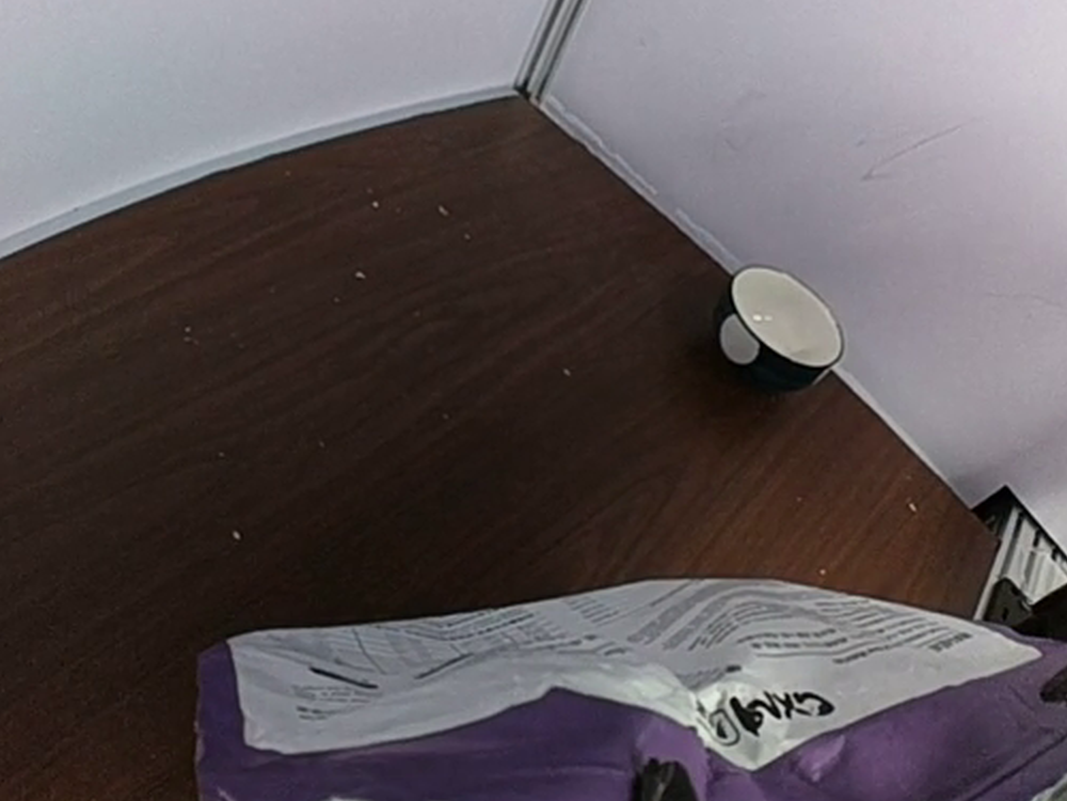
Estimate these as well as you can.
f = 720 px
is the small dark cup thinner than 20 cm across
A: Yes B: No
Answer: A: Yes
